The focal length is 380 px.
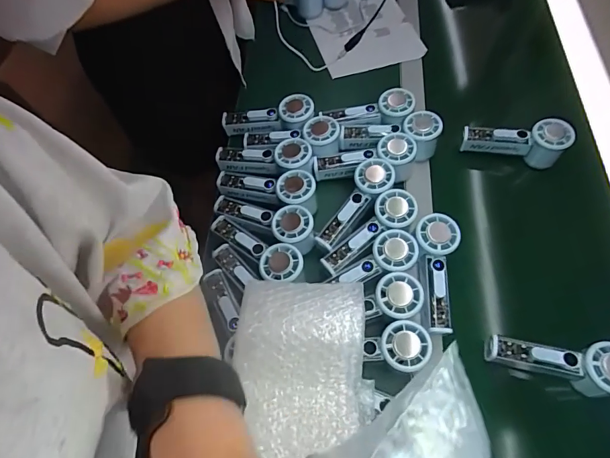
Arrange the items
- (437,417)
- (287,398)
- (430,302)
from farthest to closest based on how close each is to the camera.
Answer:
(430,302) > (287,398) > (437,417)

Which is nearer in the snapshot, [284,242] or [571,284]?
[284,242]

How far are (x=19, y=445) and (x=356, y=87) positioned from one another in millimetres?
732

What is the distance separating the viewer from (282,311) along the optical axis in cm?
39.8

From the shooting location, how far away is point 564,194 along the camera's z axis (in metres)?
0.665

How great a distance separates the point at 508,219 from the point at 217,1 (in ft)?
2.030

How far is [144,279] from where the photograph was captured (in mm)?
233

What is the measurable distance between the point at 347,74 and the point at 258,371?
57.2 cm

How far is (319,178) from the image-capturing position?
60.9cm

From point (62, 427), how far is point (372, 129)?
21.99 inches

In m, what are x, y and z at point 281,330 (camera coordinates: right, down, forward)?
(-0.024, 0.102, 0.385)

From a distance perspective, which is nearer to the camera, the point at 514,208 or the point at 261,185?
the point at 261,185

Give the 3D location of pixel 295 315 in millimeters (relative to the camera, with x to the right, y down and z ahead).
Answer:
(-10, 88, 393)

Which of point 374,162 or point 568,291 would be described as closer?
point 374,162

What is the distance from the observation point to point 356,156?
1.912 ft

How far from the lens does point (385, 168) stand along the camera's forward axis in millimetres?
559

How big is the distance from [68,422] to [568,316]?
84.5 cm

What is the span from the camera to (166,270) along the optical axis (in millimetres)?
240

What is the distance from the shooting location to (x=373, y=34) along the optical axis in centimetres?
77.0

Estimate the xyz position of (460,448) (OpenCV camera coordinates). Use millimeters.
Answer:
(89, 125, 219)

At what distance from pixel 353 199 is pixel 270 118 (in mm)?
207

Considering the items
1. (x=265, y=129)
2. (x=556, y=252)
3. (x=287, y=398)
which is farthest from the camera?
(x=556, y=252)

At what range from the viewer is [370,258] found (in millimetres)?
510
